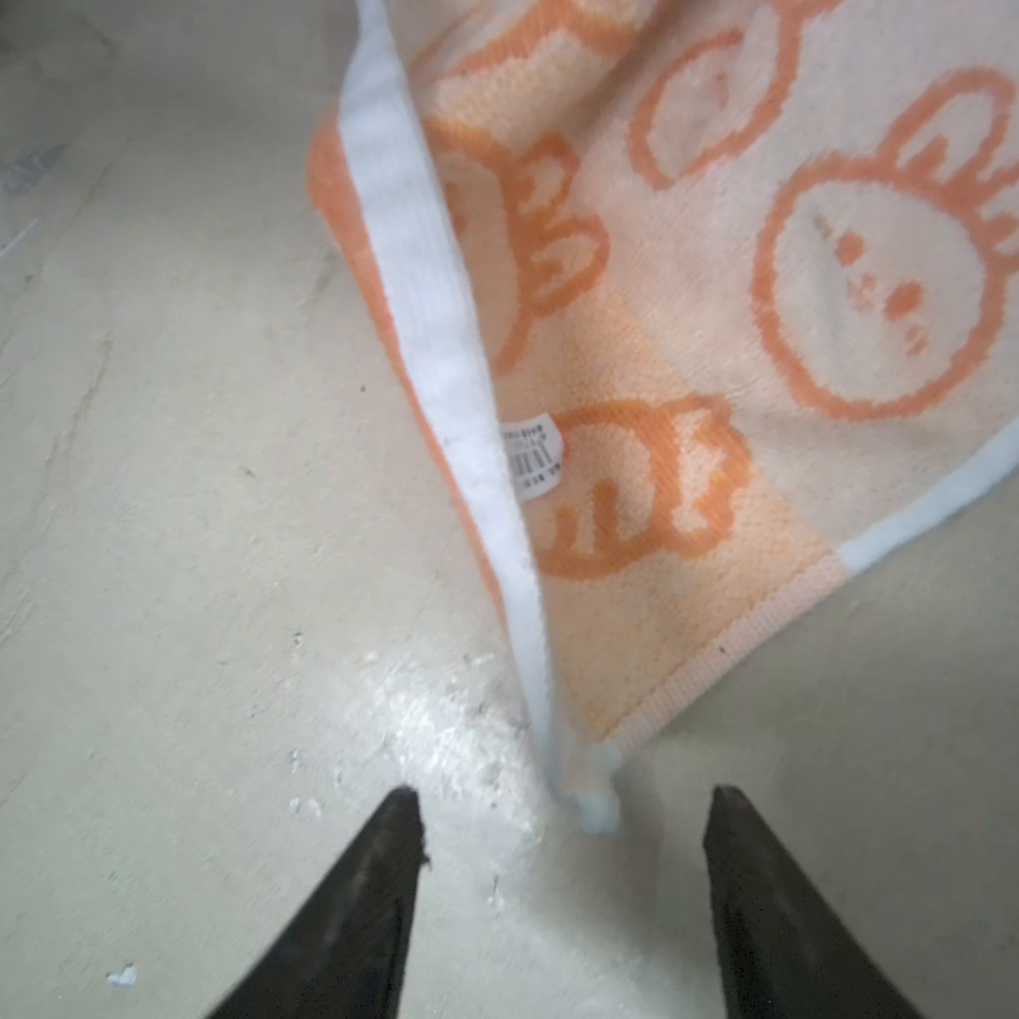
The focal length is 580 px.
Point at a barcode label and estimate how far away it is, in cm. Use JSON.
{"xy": [532, 436], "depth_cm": 13.2}
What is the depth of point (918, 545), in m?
0.111
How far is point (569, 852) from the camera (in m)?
0.122
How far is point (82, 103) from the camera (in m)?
0.180
